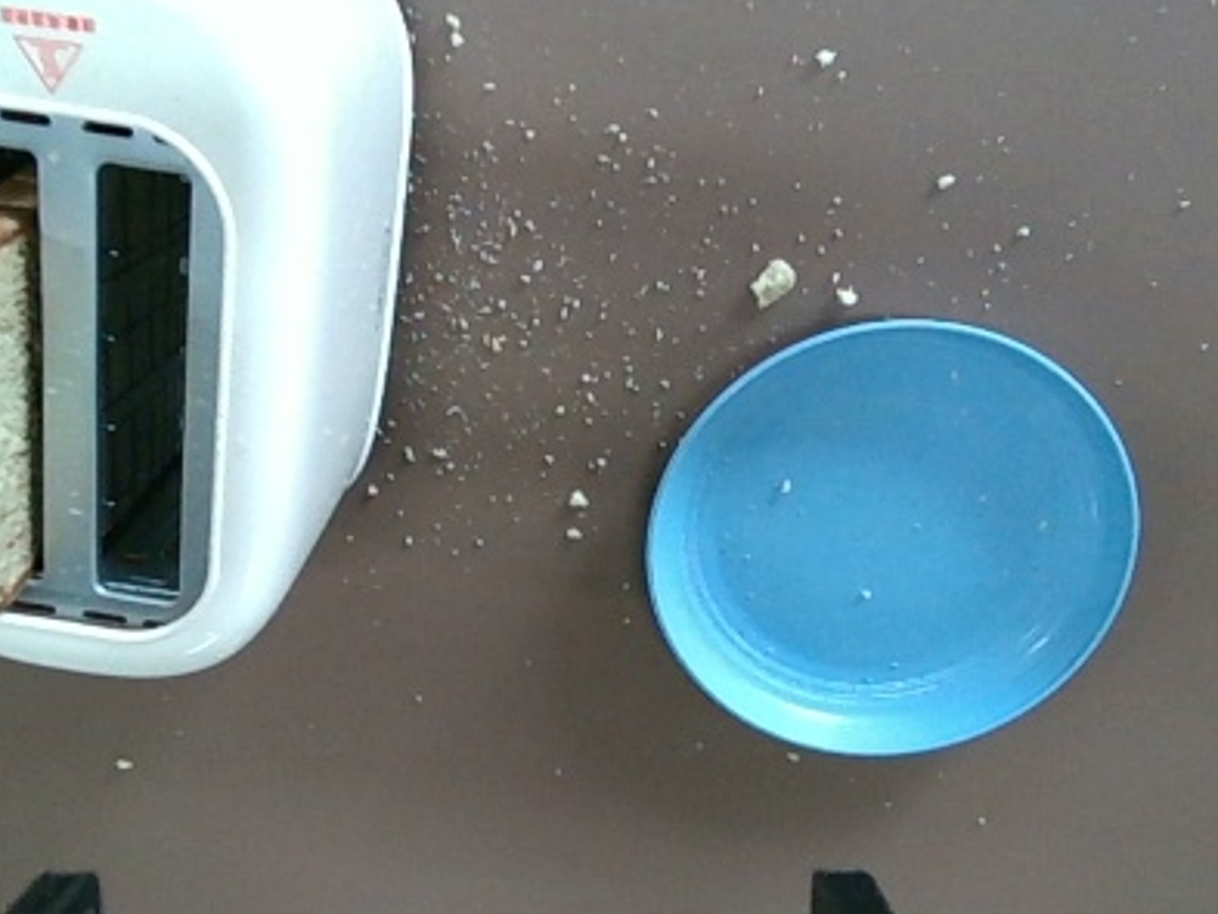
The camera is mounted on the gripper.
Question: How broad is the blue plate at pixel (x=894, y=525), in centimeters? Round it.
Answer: 20cm

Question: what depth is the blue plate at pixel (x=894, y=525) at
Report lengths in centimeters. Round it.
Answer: 50cm

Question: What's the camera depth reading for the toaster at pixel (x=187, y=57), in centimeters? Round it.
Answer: 30cm

